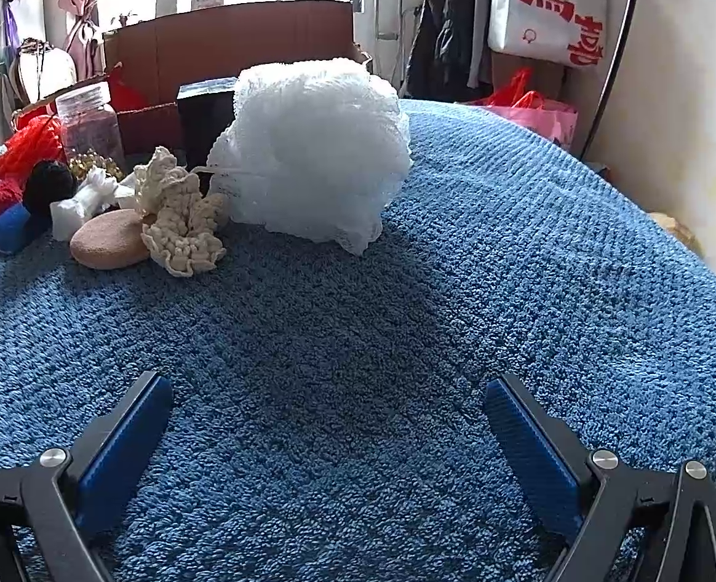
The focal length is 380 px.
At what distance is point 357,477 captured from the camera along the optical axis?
83 millimetres

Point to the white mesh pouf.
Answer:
[314,153]

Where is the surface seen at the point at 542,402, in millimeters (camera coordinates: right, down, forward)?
(57, 34, 104)

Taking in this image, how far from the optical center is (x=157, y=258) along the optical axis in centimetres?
13.7

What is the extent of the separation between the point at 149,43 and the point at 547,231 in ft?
1.66

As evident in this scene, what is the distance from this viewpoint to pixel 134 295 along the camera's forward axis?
0.428 ft

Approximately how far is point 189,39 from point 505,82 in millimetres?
861

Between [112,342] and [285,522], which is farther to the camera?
[112,342]

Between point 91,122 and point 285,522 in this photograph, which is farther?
point 91,122

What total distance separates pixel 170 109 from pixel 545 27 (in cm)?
93.7

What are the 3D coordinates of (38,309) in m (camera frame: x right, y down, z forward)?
(-0.132, 0.010, 0.117)

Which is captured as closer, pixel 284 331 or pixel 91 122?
pixel 284 331

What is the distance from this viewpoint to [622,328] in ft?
0.42

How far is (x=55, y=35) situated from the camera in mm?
1184

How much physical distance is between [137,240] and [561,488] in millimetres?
173

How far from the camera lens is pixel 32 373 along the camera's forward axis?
93mm

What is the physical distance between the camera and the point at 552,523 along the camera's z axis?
0.06 meters

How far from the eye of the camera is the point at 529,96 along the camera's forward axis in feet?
2.42
